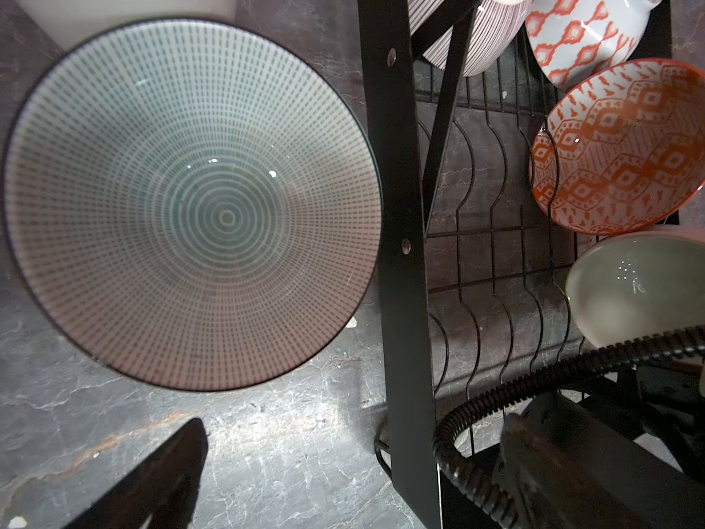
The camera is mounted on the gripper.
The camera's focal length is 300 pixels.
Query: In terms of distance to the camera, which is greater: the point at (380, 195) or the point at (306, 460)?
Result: The point at (306, 460)
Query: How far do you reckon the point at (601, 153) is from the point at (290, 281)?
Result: Approx. 11.4 in
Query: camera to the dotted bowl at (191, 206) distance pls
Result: Approx. 5.3 in
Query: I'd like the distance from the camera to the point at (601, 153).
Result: Approx. 10.2 in
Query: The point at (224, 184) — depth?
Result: Approx. 5.5 in
